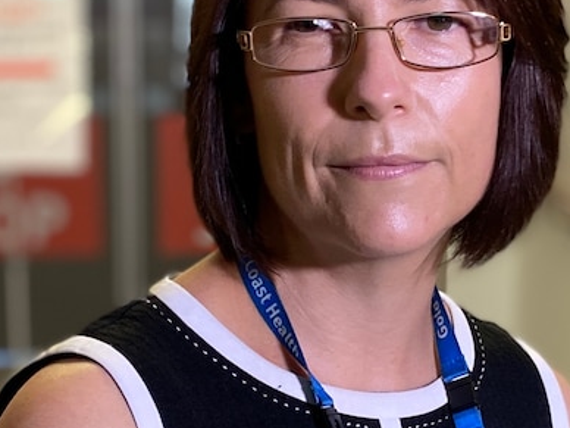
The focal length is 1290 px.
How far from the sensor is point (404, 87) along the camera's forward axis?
989mm

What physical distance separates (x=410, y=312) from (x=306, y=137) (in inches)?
8.2

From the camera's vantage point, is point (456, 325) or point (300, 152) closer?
point (300, 152)

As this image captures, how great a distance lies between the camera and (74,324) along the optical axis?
14.5 feet

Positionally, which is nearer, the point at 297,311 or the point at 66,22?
the point at 297,311

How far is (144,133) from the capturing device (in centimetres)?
436

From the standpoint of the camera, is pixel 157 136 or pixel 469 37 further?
pixel 157 136

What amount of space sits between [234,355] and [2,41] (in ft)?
9.72

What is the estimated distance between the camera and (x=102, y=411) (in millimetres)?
939

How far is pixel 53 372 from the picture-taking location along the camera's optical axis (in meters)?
0.96

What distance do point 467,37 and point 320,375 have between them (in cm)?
31

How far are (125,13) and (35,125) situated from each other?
2.24 feet

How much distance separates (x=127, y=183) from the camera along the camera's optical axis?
439 cm

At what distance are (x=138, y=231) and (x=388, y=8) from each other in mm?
3475

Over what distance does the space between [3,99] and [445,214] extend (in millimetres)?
2848

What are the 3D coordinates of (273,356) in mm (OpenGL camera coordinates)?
(-9, -116, -1059)

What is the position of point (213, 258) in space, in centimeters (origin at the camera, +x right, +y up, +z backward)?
(-6, -4, -114)

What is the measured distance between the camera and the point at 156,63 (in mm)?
4312

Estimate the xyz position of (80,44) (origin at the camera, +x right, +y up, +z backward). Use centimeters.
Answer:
(-62, 52, -400)

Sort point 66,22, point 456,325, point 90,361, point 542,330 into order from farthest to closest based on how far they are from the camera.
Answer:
point 66,22 > point 542,330 > point 456,325 > point 90,361

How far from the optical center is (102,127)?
14.2 feet

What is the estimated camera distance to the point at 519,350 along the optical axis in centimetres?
124

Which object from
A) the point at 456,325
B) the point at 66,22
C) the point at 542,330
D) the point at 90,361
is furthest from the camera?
the point at 66,22
